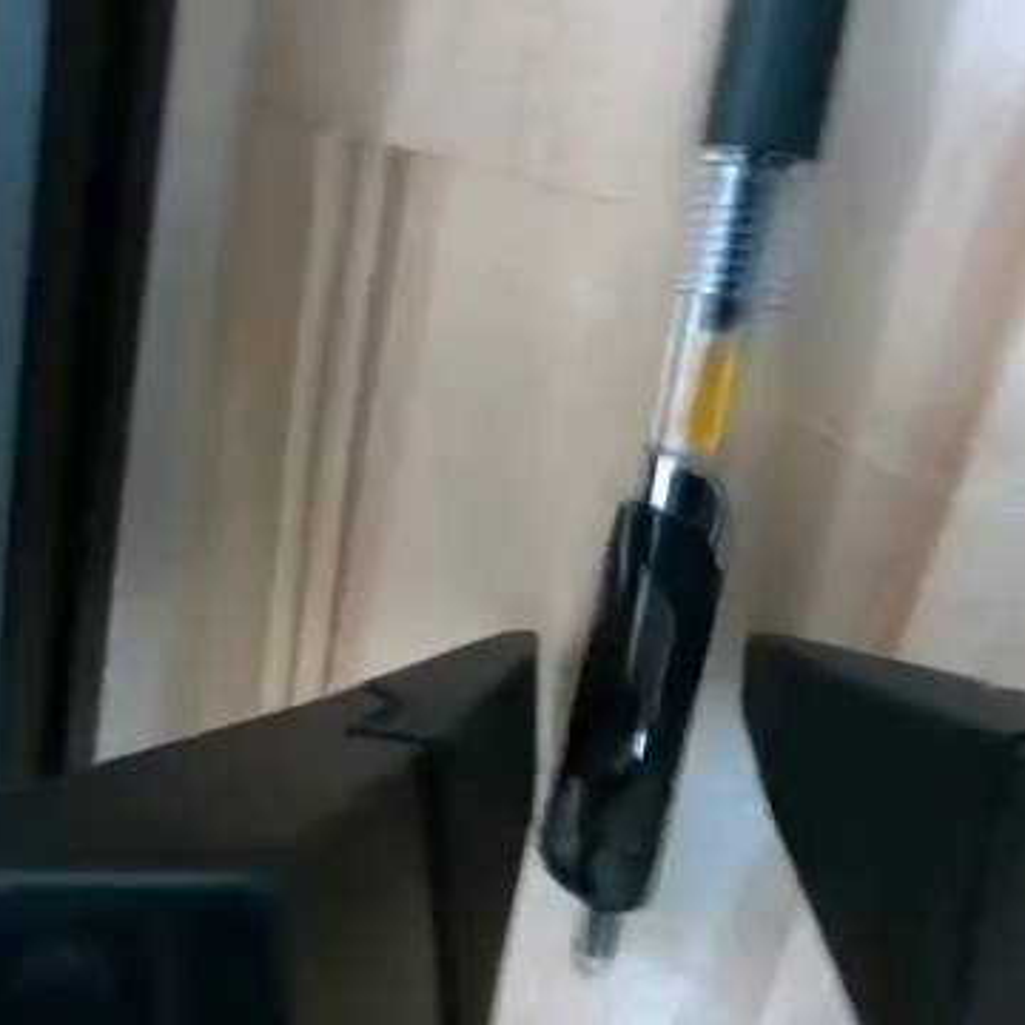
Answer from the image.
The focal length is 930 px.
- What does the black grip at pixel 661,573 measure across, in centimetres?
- ~1.2 cm
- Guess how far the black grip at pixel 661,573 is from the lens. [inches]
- ~3.7 in
